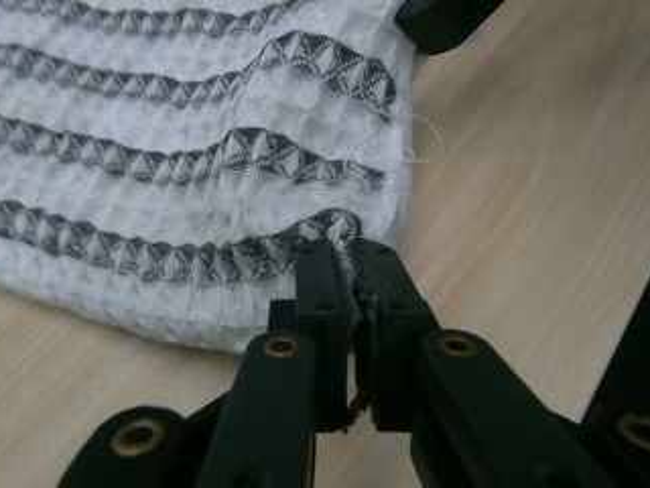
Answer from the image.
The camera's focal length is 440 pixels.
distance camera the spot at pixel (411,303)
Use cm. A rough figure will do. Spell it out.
eight centimetres

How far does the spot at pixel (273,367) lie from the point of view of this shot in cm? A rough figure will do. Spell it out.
seven centimetres

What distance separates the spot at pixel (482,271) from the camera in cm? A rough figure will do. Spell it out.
fifteen centimetres

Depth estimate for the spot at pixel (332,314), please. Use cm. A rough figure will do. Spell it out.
eight centimetres

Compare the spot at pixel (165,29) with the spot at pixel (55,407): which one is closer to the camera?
the spot at pixel (55,407)

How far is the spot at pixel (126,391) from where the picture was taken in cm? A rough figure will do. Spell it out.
thirteen centimetres

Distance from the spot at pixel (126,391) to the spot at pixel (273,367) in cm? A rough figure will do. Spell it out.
eight centimetres

